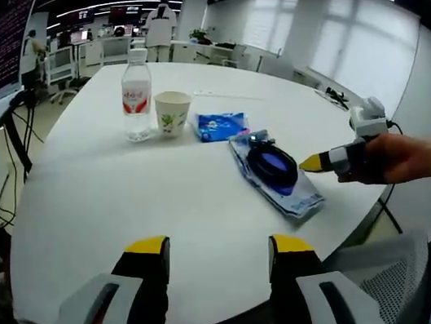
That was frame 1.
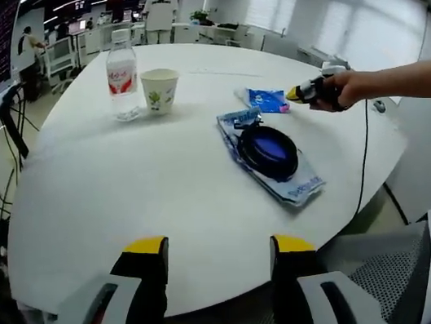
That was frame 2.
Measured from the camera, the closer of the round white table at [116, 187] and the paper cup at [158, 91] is the round white table.
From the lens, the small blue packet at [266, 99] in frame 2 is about 424 mm away.
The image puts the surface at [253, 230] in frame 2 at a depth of 201 mm.
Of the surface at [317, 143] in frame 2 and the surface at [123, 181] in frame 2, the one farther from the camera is the surface at [317, 143] in frame 2.
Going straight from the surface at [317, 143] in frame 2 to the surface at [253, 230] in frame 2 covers 277 mm.
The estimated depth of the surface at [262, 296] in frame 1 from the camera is 156 mm.
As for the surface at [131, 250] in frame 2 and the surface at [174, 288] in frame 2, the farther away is the surface at [174, 288] in frame 2.
